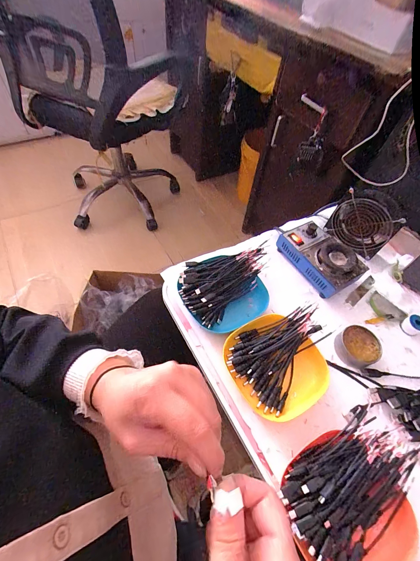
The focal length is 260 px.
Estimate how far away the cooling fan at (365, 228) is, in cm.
52.9
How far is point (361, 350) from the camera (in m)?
0.420
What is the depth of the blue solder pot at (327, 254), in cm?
51.0
